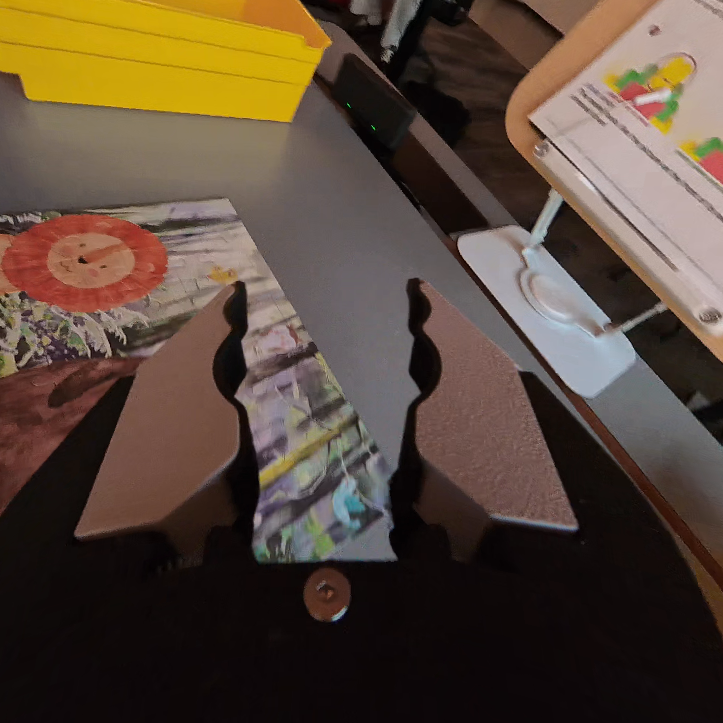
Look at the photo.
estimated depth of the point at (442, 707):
1.8 inches
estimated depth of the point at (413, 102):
89.1 inches
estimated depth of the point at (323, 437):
11.1 inches
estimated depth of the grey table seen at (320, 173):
17.0 inches
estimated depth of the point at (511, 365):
3.8 inches
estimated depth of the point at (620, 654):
2.1 inches
